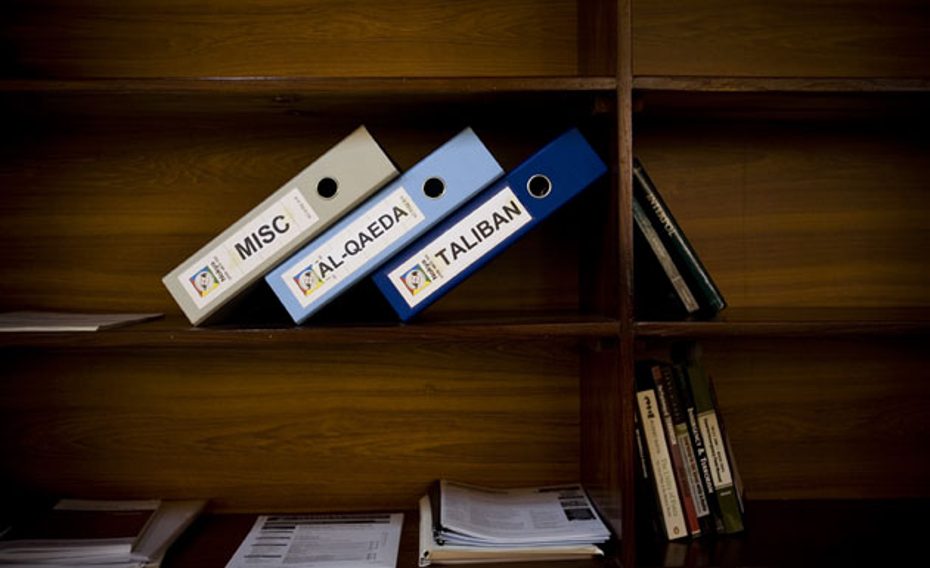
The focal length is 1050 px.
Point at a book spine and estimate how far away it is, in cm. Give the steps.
Pixel: (675, 449)
Opposite edges: (656, 365), (696, 536)
Apparent span = √((696 - 656)² + (536 - 365)²) = 176 px
True span ≈ 22.6 cm
Distance = focal length · true span / apparent span = 1050 · 22.6 / 176 = 134.8 cm
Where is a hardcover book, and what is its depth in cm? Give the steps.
Pixel: (676, 242)
Opposite edges: (634, 158), (716, 312)
Apparent span = √((716 - 634)² + (312 - 158)²) = 174 px
True span ≈ 21.9 cm
Distance = focal length · true span / apparent span = 1050 · 21.9 / 174 = 132.2 cm
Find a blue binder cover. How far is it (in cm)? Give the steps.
Pixel: (383, 226)
Opposite edges: (282, 300), (486, 149)
Apparent span = √((486 - 282)² + (300 - 149)²) = 254 px
True span ≈ 30.7 cm
Distance = focal length · true span / apparent span = 1050 · 30.7 / 254 = 126.9 cm
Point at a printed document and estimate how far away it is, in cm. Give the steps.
Pixel: (517, 515)
Opposite edges: (436, 515), (603, 523)
Apparent span = √((603 - 436)² + (523 - 515)²) = 167 px
True span ≈ 21.9 cm
Distance = focal length · true span / apparent span = 1050 · 21.9 / 167 = 137.7 cm
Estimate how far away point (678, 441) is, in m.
1.347
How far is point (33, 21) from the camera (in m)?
1.469
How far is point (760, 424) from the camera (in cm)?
152.4
